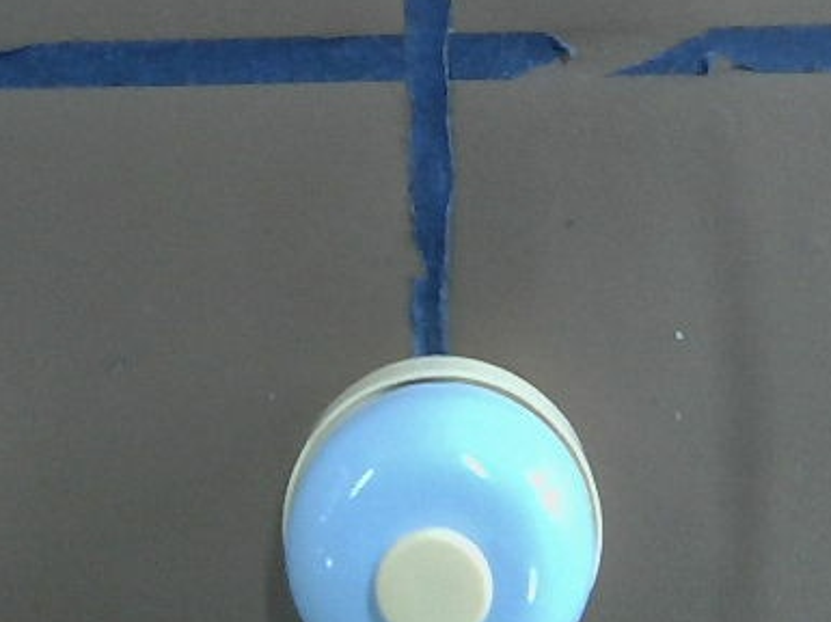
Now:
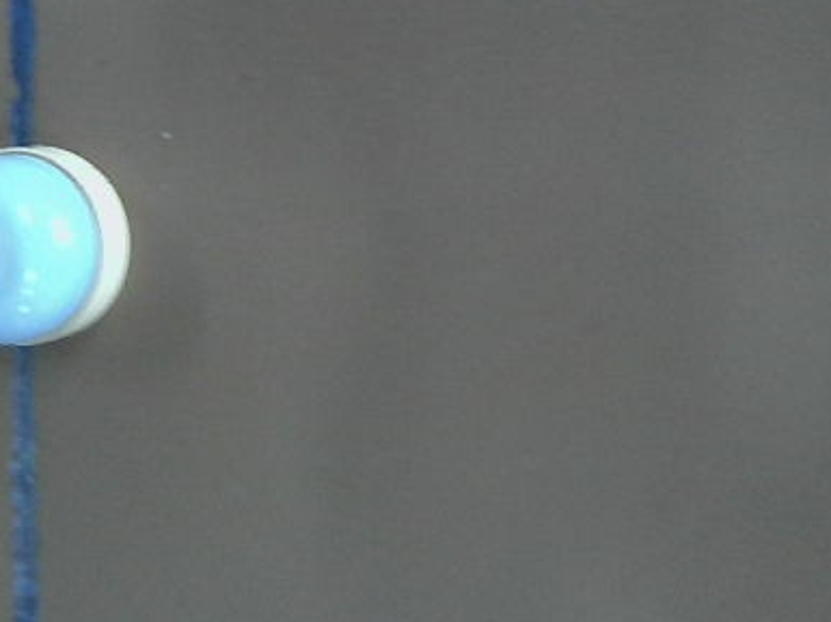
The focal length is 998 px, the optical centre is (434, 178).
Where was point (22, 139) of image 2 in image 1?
[434, 343]
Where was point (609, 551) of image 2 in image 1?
out of view
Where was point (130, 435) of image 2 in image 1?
out of view
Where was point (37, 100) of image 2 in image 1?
[457, 281]
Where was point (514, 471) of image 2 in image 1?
out of view
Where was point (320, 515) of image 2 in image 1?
out of view
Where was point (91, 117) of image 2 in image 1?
[548, 307]
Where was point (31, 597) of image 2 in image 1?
out of view
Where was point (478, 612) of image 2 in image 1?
out of view
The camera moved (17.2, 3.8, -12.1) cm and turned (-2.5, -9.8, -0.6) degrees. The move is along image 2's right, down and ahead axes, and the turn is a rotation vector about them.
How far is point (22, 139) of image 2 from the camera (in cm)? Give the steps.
In image 1: (434, 343)
Lens distortion: small
Corrected for the turn = (434, 343) rotated by (2.5, 9.8, 0.6) degrees = (604, 301)
Parallax in x = 604 − 22 = 582 px
Pixels from centre = 604 − 434 = 170 px
Depth = (focal length × move right − pixels from centre × move ahead) ÷ parallax = (998 × 17.2 − 170 × (-12.1)) ÷ 582 = (17165.6 − (-2057)) ÷ 582 = 19222.6 ÷ 582 = 33.0 cm
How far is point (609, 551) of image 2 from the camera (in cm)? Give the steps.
In image 1: out of view, so can't triangulate
Depth by eye ≈ 29.7 cm
